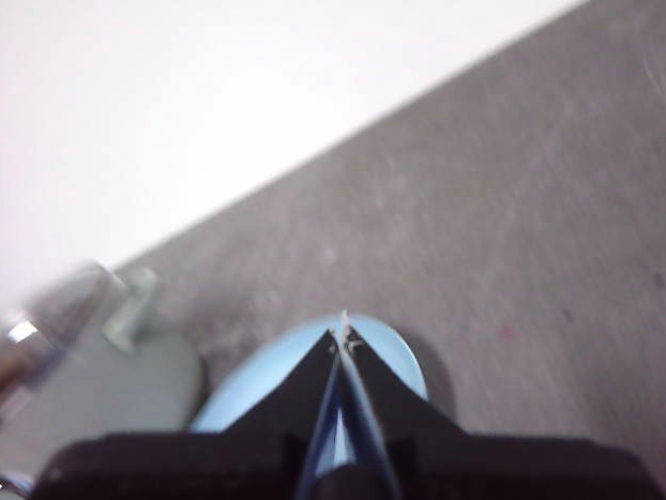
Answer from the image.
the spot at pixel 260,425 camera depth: 80 millimetres
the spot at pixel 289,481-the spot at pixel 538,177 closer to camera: the spot at pixel 289,481
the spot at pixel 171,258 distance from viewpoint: 823 millimetres
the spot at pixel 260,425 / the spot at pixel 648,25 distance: 616 millimetres
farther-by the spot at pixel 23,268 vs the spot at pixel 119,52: 263 millimetres
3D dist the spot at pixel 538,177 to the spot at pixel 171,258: 613 millimetres
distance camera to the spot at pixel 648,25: 509 millimetres
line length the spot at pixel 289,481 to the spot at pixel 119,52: 833 millimetres
